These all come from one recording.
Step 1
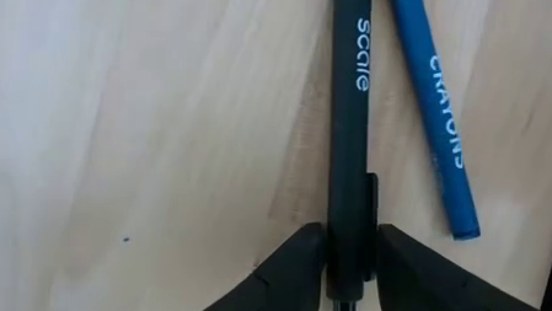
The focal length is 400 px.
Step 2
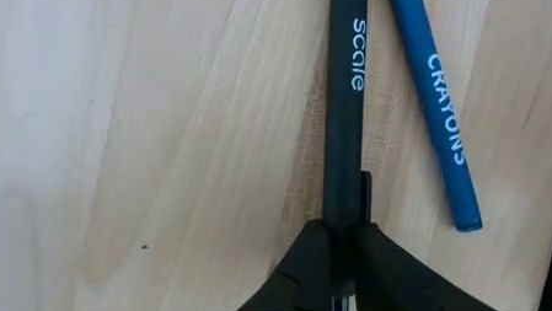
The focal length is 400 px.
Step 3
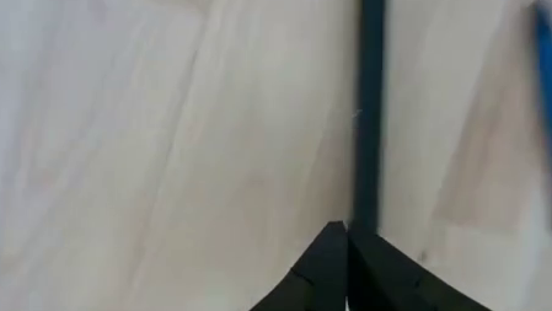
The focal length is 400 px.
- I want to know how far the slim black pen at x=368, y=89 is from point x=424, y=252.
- Just about 6.2 cm.
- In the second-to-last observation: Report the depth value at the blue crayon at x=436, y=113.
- About 9.2 cm from the camera.
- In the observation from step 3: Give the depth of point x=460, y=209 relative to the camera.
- 13.8 cm or so.
